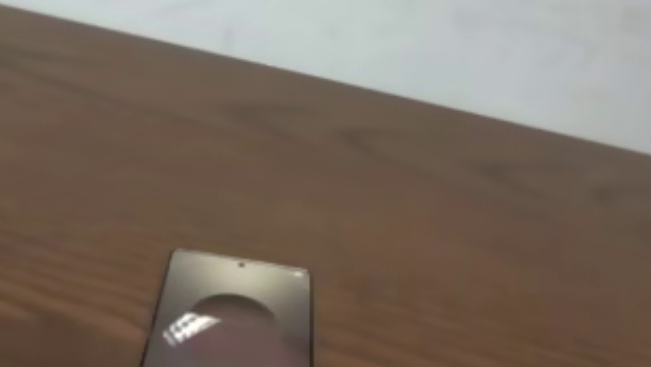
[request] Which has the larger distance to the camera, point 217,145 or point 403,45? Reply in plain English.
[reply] Point 403,45 lies farther out.
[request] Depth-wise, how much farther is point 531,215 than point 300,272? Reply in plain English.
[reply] Point 531,215 sits 142 mm further back.
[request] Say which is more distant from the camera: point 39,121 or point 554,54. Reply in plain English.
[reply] Point 554,54 sits farther back.
